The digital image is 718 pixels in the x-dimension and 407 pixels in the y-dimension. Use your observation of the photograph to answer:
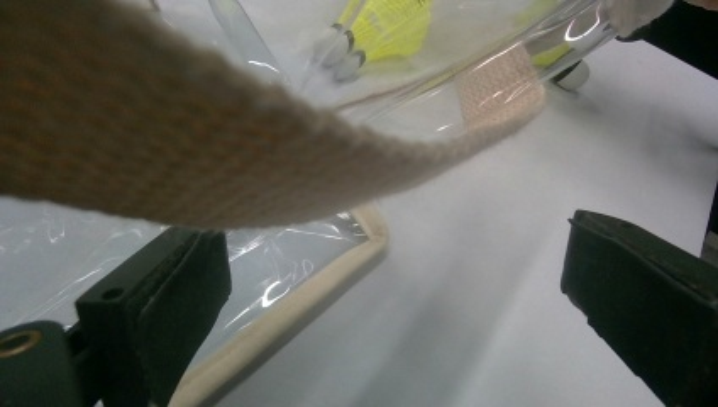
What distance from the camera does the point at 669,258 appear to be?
68 millimetres

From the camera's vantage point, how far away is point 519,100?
0.355 feet

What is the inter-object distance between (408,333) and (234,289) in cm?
7.4

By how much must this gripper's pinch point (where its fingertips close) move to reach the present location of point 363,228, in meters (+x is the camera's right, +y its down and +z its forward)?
(-0.008, 0.006, 0.068)

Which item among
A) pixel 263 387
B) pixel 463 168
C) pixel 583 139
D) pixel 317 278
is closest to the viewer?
pixel 263 387

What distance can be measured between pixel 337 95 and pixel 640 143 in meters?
0.266

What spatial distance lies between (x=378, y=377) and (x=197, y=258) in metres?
0.095

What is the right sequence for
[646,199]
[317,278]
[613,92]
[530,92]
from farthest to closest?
[613,92]
[646,199]
[317,278]
[530,92]

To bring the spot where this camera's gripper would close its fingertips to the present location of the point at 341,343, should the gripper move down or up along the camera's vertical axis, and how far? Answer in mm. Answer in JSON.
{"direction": "down", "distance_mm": 49}

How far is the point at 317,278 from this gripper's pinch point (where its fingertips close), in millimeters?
52

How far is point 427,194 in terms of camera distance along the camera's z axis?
20.9cm

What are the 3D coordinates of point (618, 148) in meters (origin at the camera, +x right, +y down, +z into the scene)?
(0.213, -0.045, 0.296)

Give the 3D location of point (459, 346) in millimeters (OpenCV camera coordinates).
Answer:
(43, 61, 156)

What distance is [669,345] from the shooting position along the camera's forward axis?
6.4 centimetres

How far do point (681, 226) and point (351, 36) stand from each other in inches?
10.52

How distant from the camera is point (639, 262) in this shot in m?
0.070

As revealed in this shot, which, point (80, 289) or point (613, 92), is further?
point (613, 92)

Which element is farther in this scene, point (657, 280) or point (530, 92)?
point (530, 92)

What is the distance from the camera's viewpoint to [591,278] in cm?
8.3

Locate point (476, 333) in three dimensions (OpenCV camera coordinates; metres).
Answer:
(0.053, 0.058, 0.162)

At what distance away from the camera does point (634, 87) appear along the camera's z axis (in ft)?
1.269

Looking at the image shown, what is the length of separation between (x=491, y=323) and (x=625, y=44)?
491mm

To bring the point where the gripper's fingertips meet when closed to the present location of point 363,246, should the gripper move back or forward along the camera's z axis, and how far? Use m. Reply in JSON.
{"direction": "forward", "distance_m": 0.055}

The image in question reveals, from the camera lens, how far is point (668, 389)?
0.214 ft

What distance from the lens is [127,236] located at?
0.148m

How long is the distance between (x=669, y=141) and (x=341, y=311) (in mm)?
352
